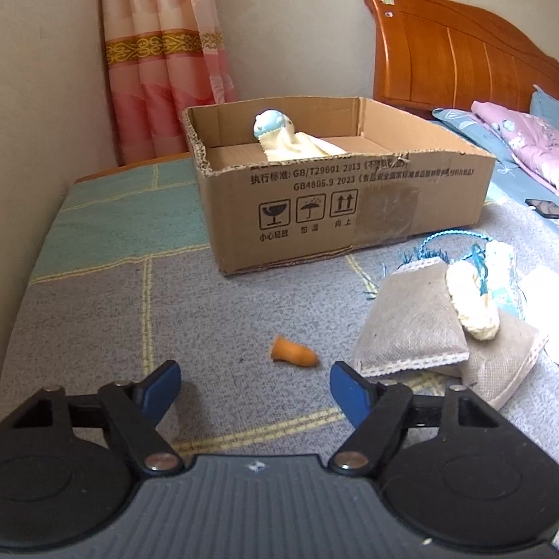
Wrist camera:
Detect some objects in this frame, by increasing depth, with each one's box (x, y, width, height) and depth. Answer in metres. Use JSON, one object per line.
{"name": "white rope tassel", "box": [446, 261, 54, 80], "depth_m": 0.118}
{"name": "gray fabric pouch", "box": [458, 309, 89, 100], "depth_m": 0.121}
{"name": "gray fabric pouch", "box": [352, 258, 117, 118], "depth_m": 0.141}
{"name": "blue braided cord", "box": [471, 243, 17, 52], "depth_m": 0.150}
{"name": "small orange object", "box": [270, 335, 49, 32], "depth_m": 0.161}
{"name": "cardboard box", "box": [182, 97, 313, 177], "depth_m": 0.194}
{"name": "blue and white toy", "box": [253, 109, 41, 30], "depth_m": 0.337}
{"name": "pink curtain", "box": [102, 0, 133, 164], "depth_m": 0.581}
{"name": "blue pillow", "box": [432, 108, 86, 60], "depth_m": 0.858}

